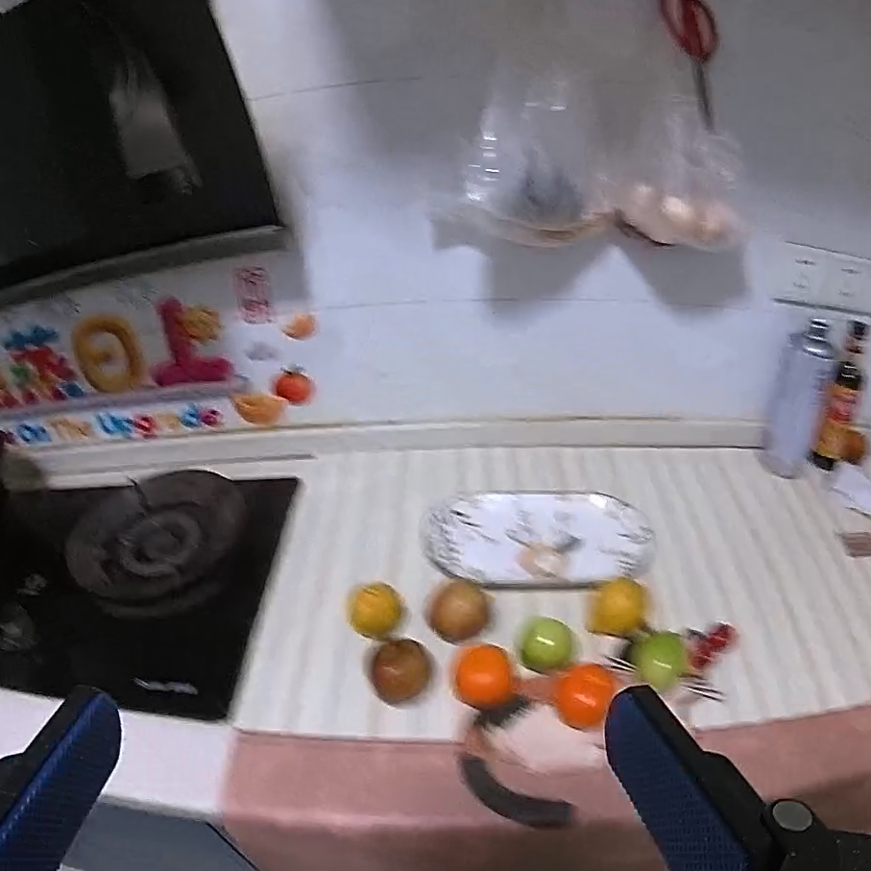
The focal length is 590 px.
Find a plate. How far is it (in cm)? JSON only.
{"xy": [541, 533], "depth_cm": 70.6}
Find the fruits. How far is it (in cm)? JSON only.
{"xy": [483, 674], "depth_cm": 52.6}
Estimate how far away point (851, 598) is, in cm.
54.8
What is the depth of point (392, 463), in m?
0.86
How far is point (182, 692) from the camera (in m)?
0.59
